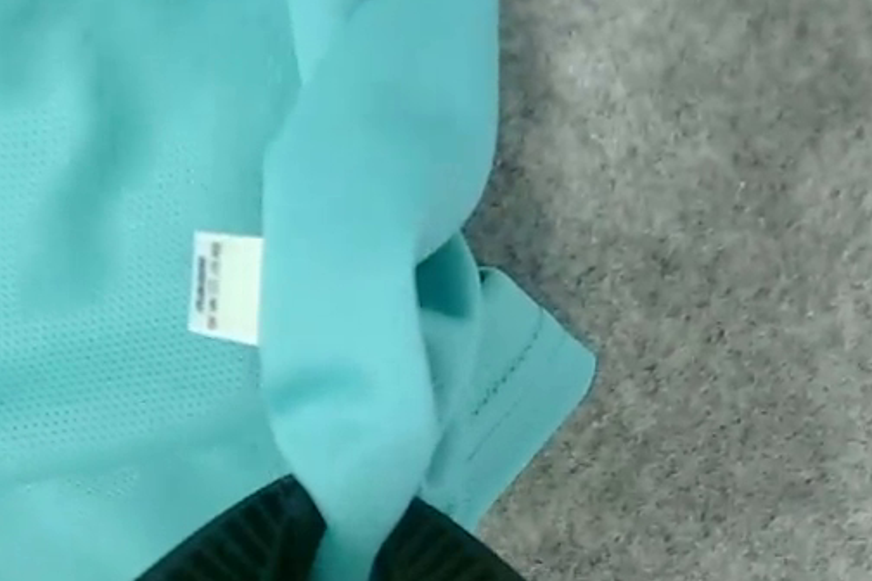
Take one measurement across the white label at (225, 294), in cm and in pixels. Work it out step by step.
Real size ≈ 1.8 cm
Endpoints: (222, 339), (230, 234)
Apparent size = √((230 − 222)² + (339 − 234)²) = 105 px
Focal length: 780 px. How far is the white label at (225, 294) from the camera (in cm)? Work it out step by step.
Distance = focal length × real size ÷ apparent size = 780 × 1.8 ÷ 105 = 13.4 cm
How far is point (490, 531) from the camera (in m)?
0.174
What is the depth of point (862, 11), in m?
0.158
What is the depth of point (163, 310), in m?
0.134
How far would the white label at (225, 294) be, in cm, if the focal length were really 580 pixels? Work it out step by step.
Distance = focal length × real size ÷ apparent size = 580 × 1.8 ÷ 105 = 9.9 cm
